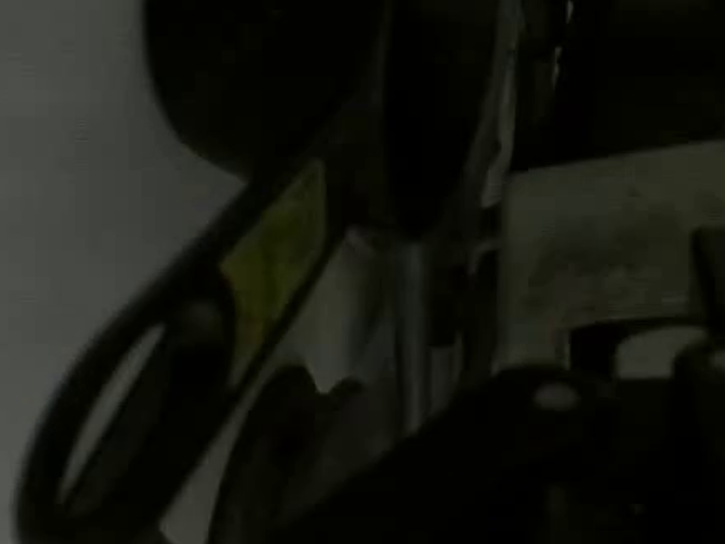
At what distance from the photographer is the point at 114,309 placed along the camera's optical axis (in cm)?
19.4

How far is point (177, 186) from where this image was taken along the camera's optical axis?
0.676 ft

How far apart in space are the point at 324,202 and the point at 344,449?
0.15 metres

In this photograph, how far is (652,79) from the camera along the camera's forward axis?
42.4cm

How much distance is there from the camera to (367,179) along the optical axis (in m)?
0.18

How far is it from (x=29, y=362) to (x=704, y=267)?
89mm

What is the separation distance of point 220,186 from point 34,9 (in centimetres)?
7.4

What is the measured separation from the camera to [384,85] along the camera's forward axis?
16.8cm

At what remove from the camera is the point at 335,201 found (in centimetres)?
17.5

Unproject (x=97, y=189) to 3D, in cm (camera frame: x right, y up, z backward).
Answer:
(-3.6, 1.2, -18.1)

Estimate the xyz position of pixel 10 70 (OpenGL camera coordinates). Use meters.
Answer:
(-0.041, 0.024, -0.152)

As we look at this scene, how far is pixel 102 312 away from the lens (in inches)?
7.48

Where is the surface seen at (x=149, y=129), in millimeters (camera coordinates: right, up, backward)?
(-31, 22, -192)

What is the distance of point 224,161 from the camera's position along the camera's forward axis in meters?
0.20

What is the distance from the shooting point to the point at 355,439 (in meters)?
0.32
